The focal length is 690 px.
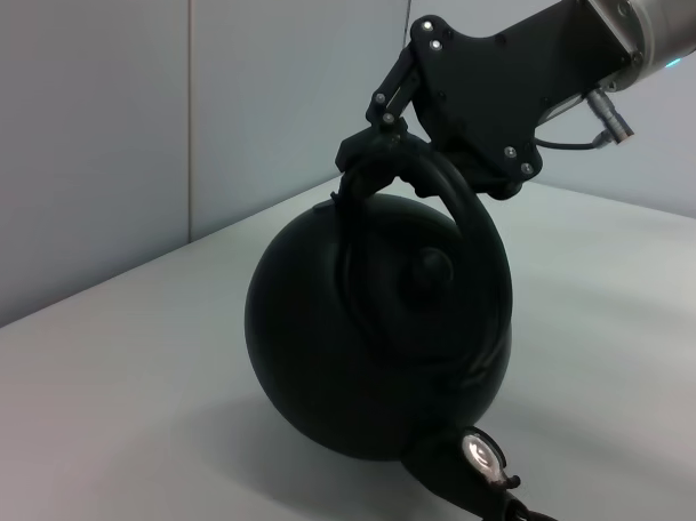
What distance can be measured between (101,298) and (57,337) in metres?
0.058

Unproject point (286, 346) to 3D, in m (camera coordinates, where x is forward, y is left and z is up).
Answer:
(0.299, 0.027, -0.037)

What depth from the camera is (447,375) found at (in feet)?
0.952

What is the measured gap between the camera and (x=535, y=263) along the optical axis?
638mm

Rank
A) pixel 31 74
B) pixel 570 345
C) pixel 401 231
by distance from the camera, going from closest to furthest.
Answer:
pixel 401 231 < pixel 31 74 < pixel 570 345

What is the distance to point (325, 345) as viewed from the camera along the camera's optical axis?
0.293m

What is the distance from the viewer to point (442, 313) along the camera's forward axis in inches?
11.31

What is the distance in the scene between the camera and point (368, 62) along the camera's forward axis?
80.5cm

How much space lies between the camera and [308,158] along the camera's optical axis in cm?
74.9

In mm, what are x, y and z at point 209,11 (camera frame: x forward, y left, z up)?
(550, 108, 195)

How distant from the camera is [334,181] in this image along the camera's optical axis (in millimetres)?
805

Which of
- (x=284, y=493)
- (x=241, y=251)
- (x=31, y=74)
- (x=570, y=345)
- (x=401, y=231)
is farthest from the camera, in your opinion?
(x=241, y=251)

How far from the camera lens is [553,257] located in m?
0.657

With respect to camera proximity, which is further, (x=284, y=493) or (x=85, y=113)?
(x=85, y=113)

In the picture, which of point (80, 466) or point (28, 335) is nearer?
point (80, 466)

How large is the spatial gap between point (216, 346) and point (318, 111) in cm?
35.6

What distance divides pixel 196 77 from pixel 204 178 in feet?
0.292

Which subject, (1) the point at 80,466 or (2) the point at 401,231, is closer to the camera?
(2) the point at 401,231

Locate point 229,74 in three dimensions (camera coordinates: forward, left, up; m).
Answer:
(0.592, 0.101, 0.158)

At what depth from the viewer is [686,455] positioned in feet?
1.329

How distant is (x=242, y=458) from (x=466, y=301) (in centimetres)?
15.7

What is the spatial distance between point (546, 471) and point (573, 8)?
0.235 metres

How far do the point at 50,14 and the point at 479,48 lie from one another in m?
0.278
